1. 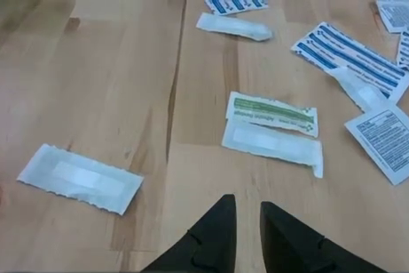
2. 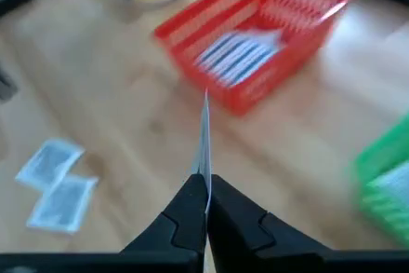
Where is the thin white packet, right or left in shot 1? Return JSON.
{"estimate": "left"}
